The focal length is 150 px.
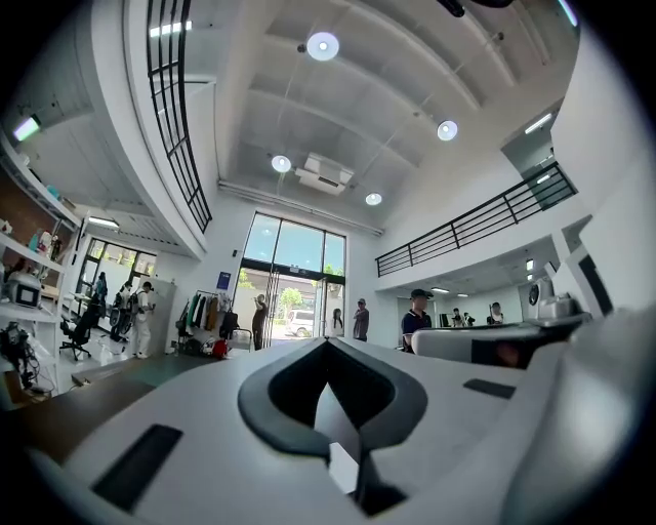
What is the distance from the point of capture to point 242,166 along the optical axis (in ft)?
13.899

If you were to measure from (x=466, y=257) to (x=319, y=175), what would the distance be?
4085mm

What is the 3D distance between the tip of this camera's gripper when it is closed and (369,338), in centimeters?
541.8

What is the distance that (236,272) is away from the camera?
12.229ft

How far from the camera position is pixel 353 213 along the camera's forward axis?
5922 millimetres

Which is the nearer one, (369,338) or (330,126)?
(330,126)

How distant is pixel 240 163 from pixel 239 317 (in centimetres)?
470.3

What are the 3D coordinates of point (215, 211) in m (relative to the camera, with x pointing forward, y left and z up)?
(3.846, 3.203, 1.500)

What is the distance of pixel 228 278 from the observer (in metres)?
3.573

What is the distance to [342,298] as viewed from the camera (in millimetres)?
5118

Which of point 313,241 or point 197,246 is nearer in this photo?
point 197,246

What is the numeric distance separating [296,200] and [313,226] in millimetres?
1066

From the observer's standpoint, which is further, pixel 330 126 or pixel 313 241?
pixel 313 241

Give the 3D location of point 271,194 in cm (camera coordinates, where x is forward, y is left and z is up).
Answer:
(433.3, 164.9, 209.2)

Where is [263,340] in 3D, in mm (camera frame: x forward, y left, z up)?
(3377, 1490, -1903)

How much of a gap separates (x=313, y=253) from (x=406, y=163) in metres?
4.347

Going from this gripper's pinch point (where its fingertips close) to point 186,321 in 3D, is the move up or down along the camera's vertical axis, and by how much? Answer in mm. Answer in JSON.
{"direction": "down", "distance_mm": 1210}

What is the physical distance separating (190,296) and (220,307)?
928 mm

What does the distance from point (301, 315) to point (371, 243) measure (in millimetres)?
3859

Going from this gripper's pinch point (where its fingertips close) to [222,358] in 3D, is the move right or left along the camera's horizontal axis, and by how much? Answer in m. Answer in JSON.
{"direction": "left", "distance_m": 2.206}

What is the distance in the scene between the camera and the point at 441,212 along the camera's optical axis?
11.865 feet

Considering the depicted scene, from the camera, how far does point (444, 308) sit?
6606 mm

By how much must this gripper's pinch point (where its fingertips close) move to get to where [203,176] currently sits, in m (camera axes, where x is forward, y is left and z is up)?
(2.664, 2.854, 2.068)

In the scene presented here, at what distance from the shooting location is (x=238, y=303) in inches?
145.70

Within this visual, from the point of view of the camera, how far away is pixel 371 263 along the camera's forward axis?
576.6cm
